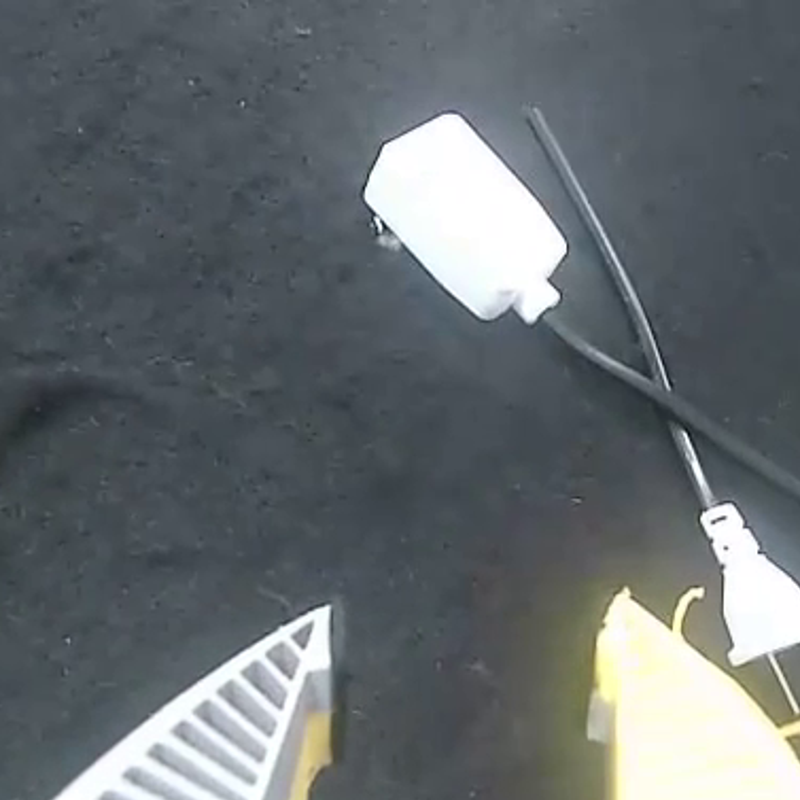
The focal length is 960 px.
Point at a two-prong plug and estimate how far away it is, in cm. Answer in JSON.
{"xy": [764, 605], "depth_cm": 24.3}
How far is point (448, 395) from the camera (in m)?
0.251
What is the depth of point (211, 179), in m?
0.261
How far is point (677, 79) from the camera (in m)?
0.340
